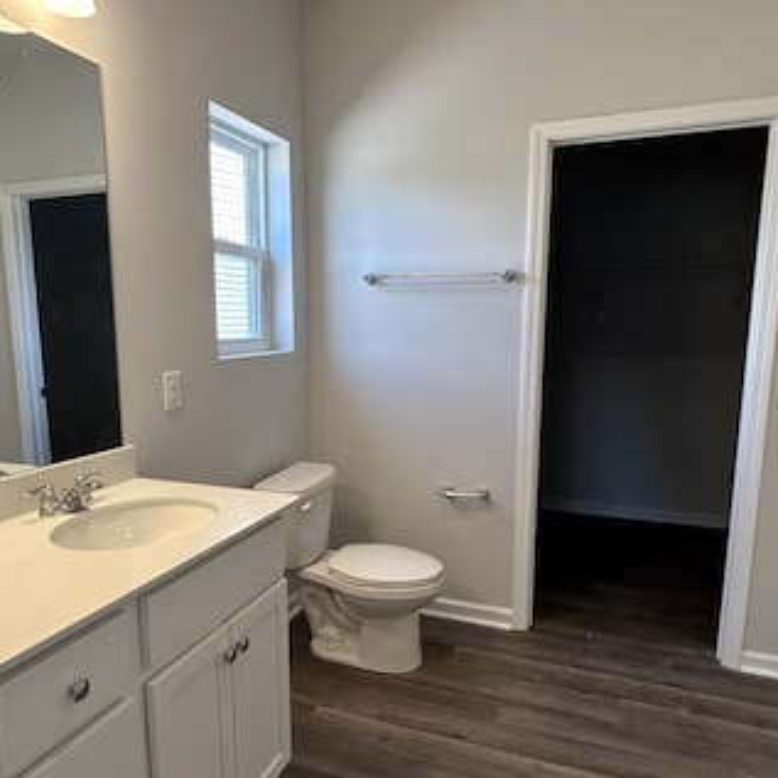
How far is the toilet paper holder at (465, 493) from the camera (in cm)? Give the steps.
Opposite edges: (440, 493), (491, 496)
Real size ~ 21.5 cm
Apparent size = sqrt((491 - 440)**2 + (496 - 493)**2) = 51 px
Focal length ~ 650 px
Distance from the camera = focal length * real size / apparent size = 650 * 21.5 / 51 = 274.0 cm
